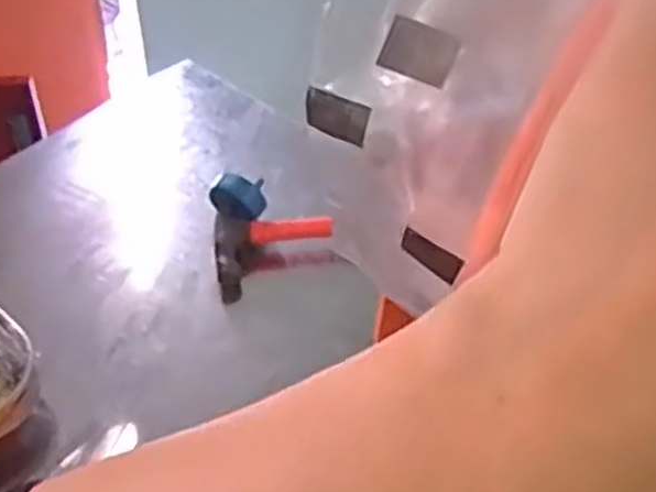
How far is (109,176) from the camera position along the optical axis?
1.475m

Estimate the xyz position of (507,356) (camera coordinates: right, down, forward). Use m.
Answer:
(0.028, 0.018, 0.143)

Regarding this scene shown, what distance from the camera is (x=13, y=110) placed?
1.348 m

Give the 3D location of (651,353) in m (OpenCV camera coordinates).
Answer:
(0.046, 0.016, 0.132)

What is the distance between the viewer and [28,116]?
137.9 cm

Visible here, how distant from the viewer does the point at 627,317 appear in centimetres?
13.6

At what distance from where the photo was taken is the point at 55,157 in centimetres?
98.2

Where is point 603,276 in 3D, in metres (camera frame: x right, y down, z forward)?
(0.041, 0.005, 0.140)

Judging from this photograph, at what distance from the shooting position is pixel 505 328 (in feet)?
0.475

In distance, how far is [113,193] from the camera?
1.498 metres

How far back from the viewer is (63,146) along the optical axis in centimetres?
98.5

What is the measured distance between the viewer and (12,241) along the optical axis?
3.144 feet
